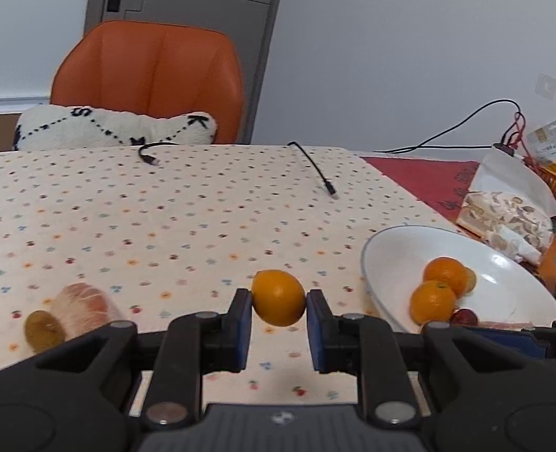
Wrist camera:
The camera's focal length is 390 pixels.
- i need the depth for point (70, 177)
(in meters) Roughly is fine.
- 0.41m.
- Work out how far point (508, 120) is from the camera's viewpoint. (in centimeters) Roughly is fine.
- 86cm.
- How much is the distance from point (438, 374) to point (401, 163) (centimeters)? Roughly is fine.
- 69cm.
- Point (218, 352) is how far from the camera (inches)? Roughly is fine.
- 4in.
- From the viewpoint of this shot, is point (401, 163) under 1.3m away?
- Yes.
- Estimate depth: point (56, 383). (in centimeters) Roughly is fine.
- 6cm.
